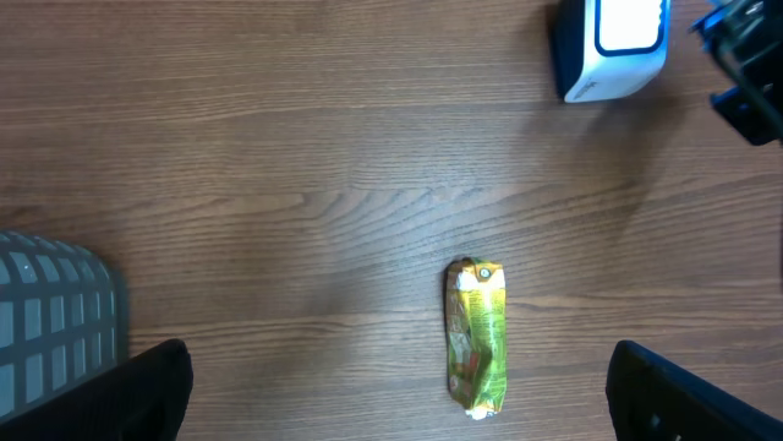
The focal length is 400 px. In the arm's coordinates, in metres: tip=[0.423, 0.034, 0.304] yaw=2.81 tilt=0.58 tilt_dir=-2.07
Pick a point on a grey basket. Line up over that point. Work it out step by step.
Grey basket: at (64, 311)
Spot straight below the gripper: (357, 289)
Gap right in the image ≈ -0.211 m
Gap up in the image ≈ -0.013 m
Image right, in the arm's axes = (cos(yaw), sin(yaw)) = (cos(2.81), sin(2.81)) = (-0.946, 0.326)
Image up, in the arm's axes = (-sin(yaw), cos(yaw)) = (-0.326, -0.946)
Move = gap right * image right + gap up * image up = -0.211 * (-0.946, 0.326) + (-0.013) * (-0.326, -0.946) = (0.204, -0.056) m
Goal = tip + move = (0.423, 0.034) + (0.204, -0.056) = (0.627, -0.022) m
Length of the move = sqrt(0.204^2 + (-0.056)^2) = 0.212 m
Lined up before the move (within 0.02 m)? 0.212 >= 0.02, so no
